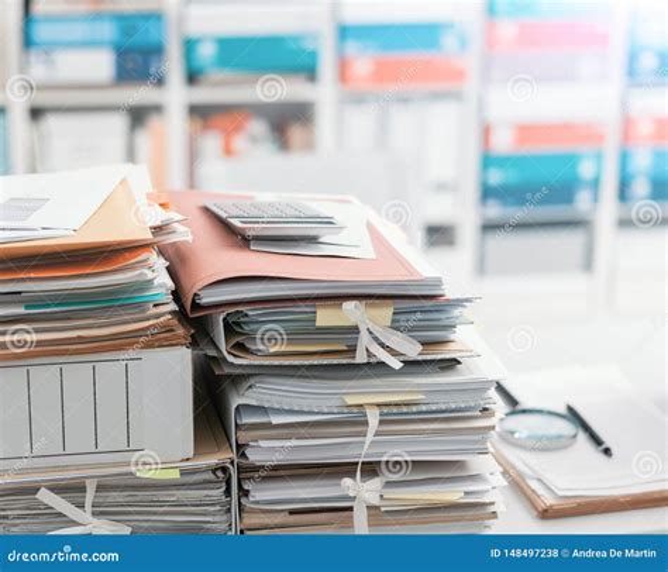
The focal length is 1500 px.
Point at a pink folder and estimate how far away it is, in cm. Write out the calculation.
Position in the image: (248, 264)
Edge pixels: (161, 247), (420, 275)
Apparent span = sqrt((420 - 161)^2 + (275 - 247)^2) = 261 px
Physical span ≈ 23.9 cm
Depth = focal length * physical span / apparent span = 1500 * 23.9 / 261 = 137.4 cm
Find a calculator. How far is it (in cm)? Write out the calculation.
Position in the image: (275, 220)
Edge pixels: (205, 204), (343, 227)
Apparent span = sqrt((343 - 205)^2 + (227 - 204)^2) = 140 px
Physical span ≈ 13.3 cm
Depth = focal length * physical span / apparent span = 1500 * 13.3 / 140 = 142.5 cm
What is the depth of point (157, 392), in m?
1.343
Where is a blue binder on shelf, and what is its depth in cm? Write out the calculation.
Position in the image: (96, 31)
Edge pixels: (26, 31), (164, 31)
Apparent span = 164 - 26 = 138 px
Physical span ≈ 31.2 cm
Depth = focal length * physical span / apparent span = 1500 * 31.2 / 138 = 339.1 cm
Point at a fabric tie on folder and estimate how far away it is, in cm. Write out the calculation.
Position in the image: (367, 486)
Edge pixels: (358, 533), (372, 406)
Apparent span = sqrt((372 - 358)^2 + (533 - 406)^2) = 128 px
Physical span ≈ 11.8 cm
Depth = focal length * physical span / apparent span = 1500 * 11.8 / 128 = 138.3 cm
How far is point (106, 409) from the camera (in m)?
1.333
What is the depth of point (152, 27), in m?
3.418
